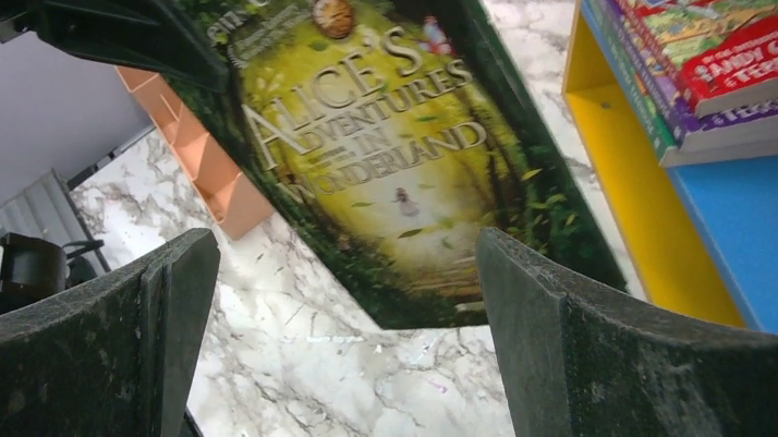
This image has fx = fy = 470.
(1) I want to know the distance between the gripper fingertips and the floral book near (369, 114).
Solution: 6.5 centimeters
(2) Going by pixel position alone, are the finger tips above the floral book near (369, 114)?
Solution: no
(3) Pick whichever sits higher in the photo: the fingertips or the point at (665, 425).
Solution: the fingertips
